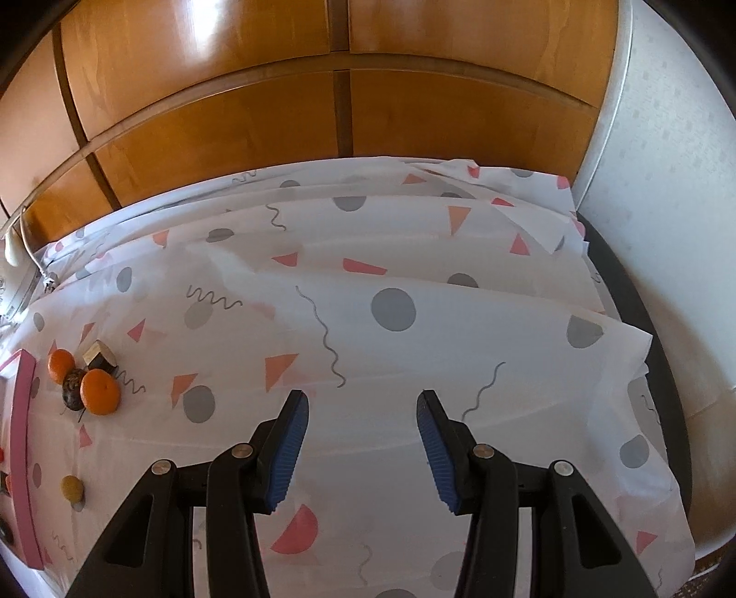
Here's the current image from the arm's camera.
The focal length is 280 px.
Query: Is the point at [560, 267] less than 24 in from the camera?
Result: Yes.
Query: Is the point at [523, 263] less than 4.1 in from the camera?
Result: No.
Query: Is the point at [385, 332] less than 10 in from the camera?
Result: Yes.
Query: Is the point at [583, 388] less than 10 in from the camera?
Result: Yes.
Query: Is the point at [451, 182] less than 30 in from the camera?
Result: Yes.
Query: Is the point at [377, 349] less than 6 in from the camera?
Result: No.
